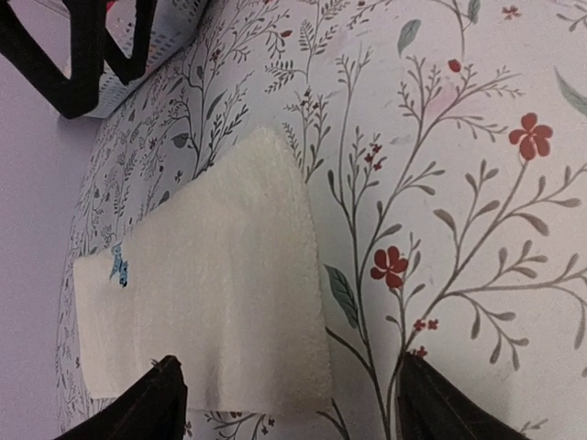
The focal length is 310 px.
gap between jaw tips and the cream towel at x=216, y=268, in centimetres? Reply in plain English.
Distance from the claw tips to the cream towel is estimated at 7.6 cm.
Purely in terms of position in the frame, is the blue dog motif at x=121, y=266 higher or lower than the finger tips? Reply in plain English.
The blue dog motif at x=121, y=266 is higher in the frame.
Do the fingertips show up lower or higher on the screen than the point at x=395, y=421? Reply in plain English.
In the photo, the fingertips appear higher than the point at x=395, y=421.
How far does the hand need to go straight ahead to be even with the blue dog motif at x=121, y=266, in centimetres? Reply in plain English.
The approach depth from the fingertips to the blue dog motif at x=121, y=266 is about 12.1 cm.
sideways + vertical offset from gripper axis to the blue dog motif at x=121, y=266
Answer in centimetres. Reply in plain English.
The sideways and vertical offset from the gripper's axis to the blue dog motif at x=121, y=266 is 13.6 cm to the left and 4.6 cm down.
